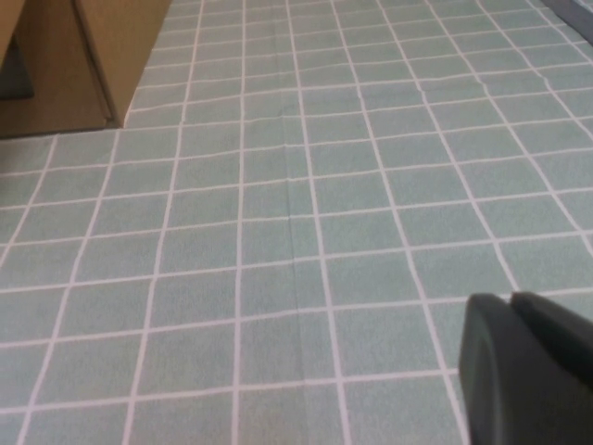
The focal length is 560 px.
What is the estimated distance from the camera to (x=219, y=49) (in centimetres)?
55.8

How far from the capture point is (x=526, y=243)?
12.53 inches

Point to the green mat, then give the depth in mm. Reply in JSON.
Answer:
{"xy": [279, 233], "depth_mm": 342}

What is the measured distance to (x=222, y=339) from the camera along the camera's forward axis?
0.929 feet

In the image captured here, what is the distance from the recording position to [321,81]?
489mm

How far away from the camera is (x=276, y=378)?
263 millimetres

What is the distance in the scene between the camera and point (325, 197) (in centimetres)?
36.4

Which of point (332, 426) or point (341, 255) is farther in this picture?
point (341, 255)

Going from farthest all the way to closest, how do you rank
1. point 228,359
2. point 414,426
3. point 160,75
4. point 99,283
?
point 160,75 > point 99,283 > point 228,359 > point 414,426

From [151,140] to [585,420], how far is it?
410 mm

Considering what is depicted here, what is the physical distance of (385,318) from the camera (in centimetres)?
28.5

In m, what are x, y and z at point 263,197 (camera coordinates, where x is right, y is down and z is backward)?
(-0.017, -0.021, -0.371)

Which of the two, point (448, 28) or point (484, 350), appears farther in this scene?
point (448, 28)

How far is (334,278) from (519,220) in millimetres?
118

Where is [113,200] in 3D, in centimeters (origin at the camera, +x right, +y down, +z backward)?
(-11.9, -1.9, -38.2)

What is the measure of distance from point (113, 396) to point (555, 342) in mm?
221

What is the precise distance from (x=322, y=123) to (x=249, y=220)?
0.404ft

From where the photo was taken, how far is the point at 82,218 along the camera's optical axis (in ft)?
1.21
